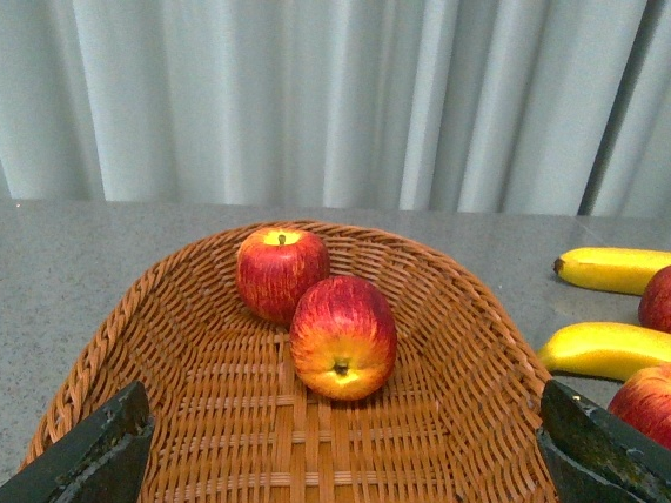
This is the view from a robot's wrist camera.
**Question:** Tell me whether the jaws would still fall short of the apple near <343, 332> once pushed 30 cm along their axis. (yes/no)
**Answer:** No.

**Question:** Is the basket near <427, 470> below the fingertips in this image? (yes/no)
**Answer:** Yes.

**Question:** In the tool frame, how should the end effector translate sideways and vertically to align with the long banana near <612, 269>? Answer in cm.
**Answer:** right: 28.3 / down: 13.2

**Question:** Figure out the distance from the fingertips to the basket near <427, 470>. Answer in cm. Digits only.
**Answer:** 17.7

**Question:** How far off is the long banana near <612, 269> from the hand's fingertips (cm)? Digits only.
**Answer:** 43.3

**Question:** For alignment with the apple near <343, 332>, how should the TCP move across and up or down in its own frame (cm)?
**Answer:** right: 1.7 / down: 8.4

